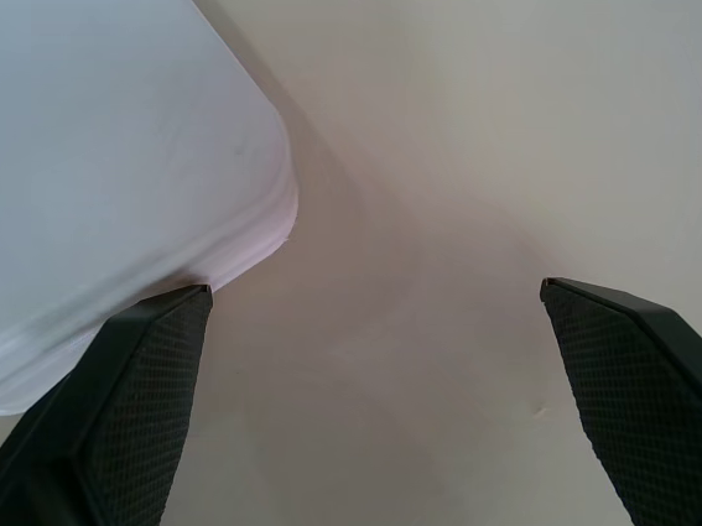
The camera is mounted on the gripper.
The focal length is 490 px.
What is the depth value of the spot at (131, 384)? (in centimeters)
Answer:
about 6.4 centimeters
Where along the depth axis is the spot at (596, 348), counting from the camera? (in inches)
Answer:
about 3.3 inches
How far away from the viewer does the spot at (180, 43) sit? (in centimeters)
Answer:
about 10.0 centimeters
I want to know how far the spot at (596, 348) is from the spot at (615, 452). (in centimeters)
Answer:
about 1.6 centimeters
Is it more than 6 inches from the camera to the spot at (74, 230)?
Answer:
no
